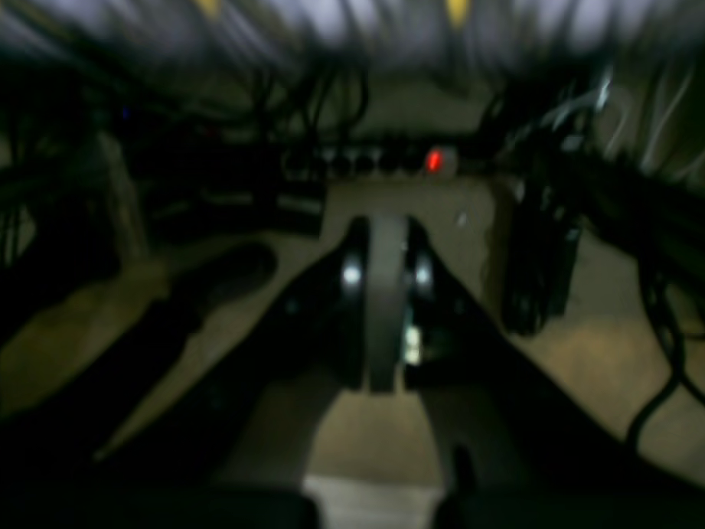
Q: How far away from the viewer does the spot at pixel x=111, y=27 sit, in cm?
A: 6.7 cm
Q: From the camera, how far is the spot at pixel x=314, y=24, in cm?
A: 6.3 cm
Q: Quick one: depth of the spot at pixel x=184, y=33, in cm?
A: 6.6 cm
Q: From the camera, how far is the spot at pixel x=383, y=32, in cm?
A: 6.2 cm
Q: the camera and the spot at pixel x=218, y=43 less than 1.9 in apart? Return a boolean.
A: false
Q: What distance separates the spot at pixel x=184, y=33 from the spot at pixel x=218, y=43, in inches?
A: 0.2 in
